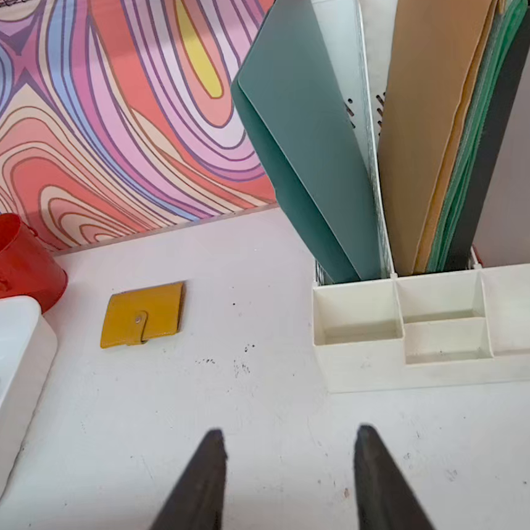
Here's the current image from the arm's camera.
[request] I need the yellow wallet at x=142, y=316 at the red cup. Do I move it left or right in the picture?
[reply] left
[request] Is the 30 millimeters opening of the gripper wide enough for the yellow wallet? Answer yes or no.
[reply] No
